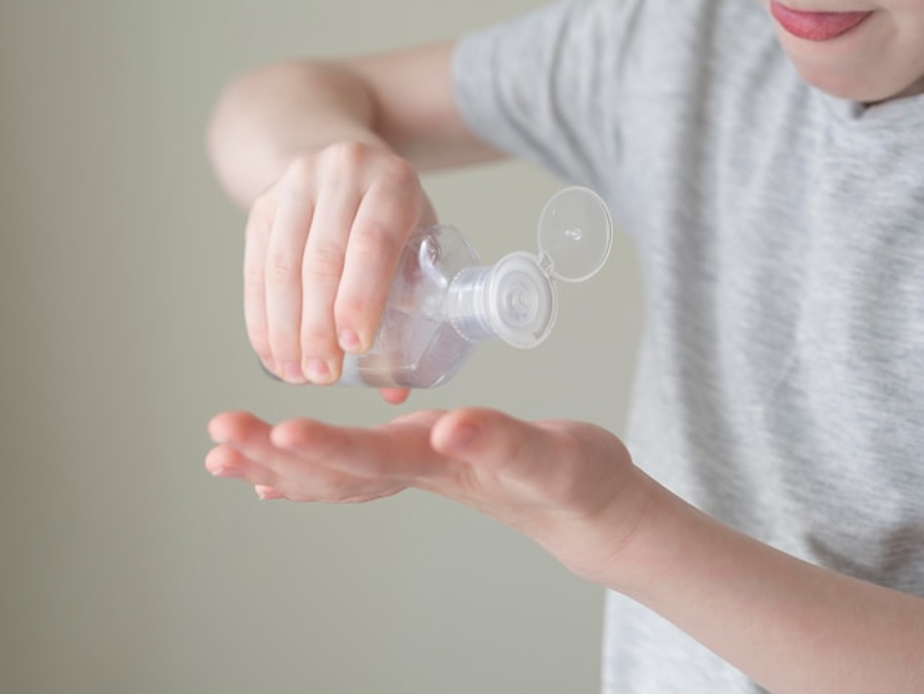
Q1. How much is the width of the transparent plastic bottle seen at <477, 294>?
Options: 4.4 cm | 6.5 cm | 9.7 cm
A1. 4.4 cm

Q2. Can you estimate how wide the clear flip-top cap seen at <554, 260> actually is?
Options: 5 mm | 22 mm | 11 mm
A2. 22 mm

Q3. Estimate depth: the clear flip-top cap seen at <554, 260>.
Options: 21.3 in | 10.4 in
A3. 21.3 in

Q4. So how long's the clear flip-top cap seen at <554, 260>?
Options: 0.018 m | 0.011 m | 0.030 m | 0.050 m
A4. 0.050 m

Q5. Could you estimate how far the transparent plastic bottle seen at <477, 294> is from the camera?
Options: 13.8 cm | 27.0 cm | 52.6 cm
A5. 52.6 cm

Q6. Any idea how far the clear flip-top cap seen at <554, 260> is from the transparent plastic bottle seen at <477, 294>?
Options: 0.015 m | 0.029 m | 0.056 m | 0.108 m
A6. 0.029 m

